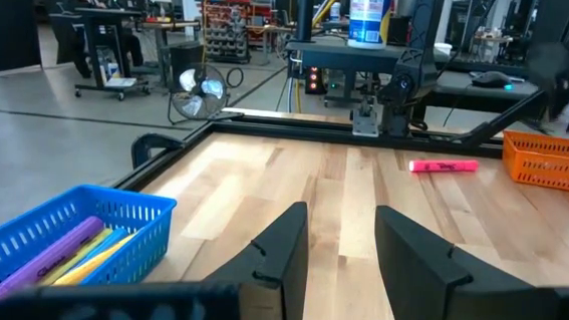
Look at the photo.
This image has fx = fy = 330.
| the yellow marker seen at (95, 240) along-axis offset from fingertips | 17.5 cm |
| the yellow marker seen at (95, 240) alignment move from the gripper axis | left 22.8 cm, down 12.6 cm |
